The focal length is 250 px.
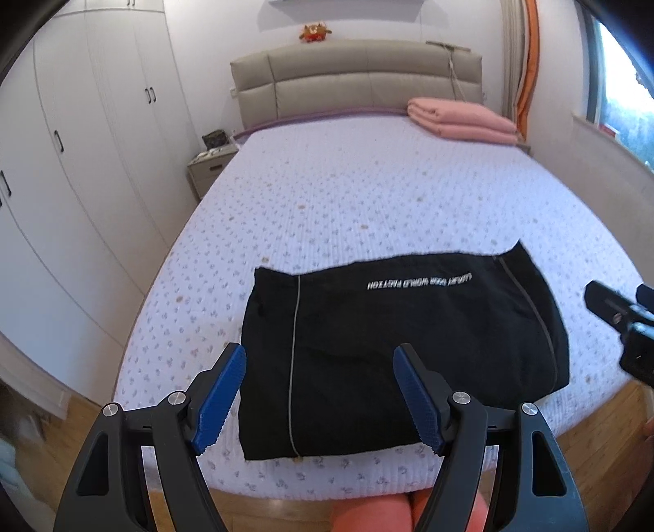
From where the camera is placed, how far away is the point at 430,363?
0.29 metres

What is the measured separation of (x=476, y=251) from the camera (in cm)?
48.4

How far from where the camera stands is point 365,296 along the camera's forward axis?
346mm

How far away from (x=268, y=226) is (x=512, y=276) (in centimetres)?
56.9

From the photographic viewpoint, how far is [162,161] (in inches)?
50.54

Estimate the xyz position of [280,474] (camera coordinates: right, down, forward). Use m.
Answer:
(-0.054, 0.257, 0.255)

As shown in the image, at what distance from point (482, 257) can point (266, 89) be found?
1690 mm

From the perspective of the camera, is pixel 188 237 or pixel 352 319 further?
pixel 188 237

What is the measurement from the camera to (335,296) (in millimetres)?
351

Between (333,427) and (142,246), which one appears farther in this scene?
(142,246)

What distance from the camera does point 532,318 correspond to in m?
0.32

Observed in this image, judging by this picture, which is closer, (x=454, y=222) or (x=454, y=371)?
(x=454, y=371)

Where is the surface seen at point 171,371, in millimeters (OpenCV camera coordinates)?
(-260, 162, 361)

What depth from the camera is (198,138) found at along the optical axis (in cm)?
170.7

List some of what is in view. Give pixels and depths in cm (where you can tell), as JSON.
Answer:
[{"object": "black garment", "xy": [389, 346]}, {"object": "bed", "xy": [368, 192], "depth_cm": 68.8}]

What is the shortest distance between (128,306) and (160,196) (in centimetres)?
73.1

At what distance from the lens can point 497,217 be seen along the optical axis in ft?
1.84

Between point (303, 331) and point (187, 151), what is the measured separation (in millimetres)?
1917
